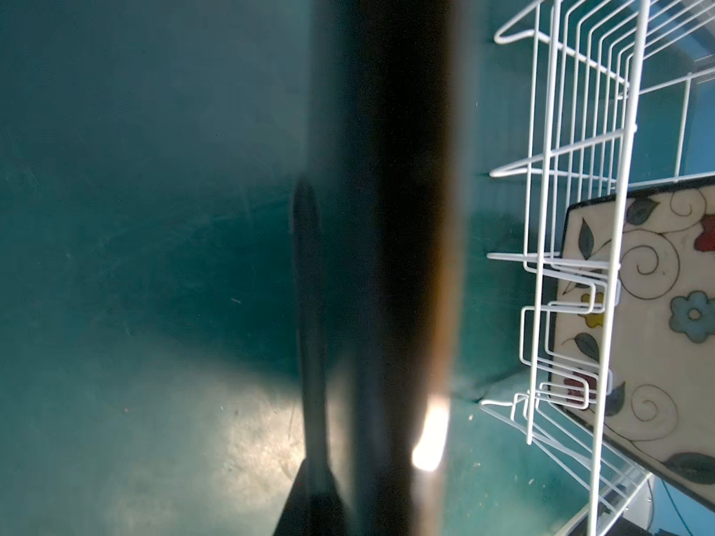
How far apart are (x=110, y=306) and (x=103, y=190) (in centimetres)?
5.5

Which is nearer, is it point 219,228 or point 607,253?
point 219,228

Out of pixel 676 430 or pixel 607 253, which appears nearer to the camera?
pixel 676 430

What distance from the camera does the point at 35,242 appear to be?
0.131 meters

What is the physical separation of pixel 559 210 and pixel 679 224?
132 mm

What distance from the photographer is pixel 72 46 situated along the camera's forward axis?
0.138 m

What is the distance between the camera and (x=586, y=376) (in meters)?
0.315

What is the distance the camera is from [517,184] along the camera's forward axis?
0.338m

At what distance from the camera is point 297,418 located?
0.685 feet

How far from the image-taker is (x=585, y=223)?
1.071 ft

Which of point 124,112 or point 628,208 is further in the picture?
point 628,208

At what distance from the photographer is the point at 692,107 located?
63.3 cm

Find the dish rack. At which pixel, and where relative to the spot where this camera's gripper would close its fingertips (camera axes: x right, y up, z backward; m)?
(622, 197), offset (0.177, 0.101, -0.122)

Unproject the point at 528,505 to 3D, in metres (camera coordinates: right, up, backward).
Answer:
(0.244, -0.317, -0.420)

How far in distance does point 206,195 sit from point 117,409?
0.395ft

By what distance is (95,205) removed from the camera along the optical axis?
0.469 feet

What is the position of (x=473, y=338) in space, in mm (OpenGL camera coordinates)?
(120, -70, -319)

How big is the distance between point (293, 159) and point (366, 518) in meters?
0.182
